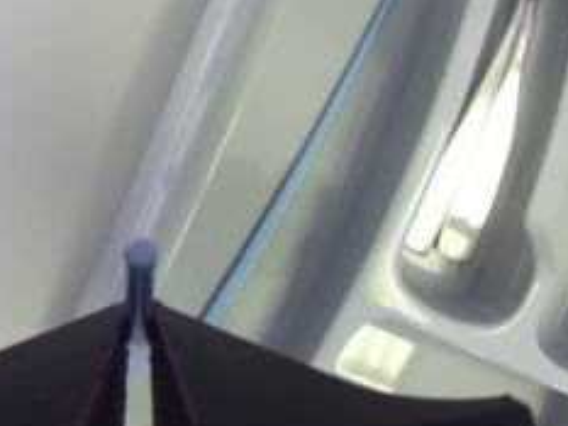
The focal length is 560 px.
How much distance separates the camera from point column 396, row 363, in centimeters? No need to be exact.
The camera is 23 centimeters from point column 396, row 363.

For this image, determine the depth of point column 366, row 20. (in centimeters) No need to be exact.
Roughly 23 centimeters from the viewpoint.

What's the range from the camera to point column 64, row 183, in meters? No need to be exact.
I'd say 0.22 meters.

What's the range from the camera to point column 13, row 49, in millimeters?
Roughly 219 millimeters from the viewpoint.

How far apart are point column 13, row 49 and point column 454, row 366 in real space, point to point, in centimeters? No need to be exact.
Looks like 24 centimeters.

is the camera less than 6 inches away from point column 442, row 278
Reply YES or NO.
NO

